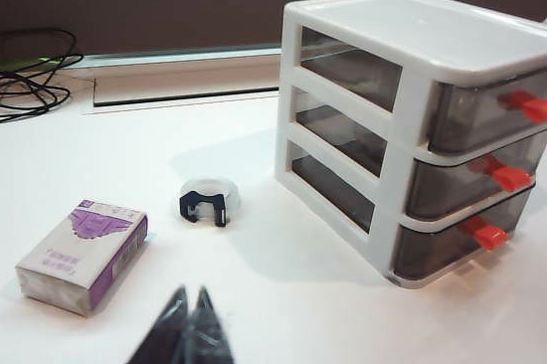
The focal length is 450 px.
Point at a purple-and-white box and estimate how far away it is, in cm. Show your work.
Position in the image: (86, 255)
Opposite edges: (54, 230), (117, 278)
Apparent size = √((117 - 54)² + (278 - 230)²) = 79 px
Real size ≈ 5.5 cm
Distance from the camera = focal length × real size / apparent size = 450 × 5.5 / 79 = 31.3 cm
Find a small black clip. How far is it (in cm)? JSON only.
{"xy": [204, 203], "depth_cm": 35.9}
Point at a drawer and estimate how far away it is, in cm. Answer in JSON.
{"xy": [408, 126], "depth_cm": 26.6}
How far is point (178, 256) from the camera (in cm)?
33.0
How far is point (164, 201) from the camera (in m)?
0.39
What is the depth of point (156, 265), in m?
0.32
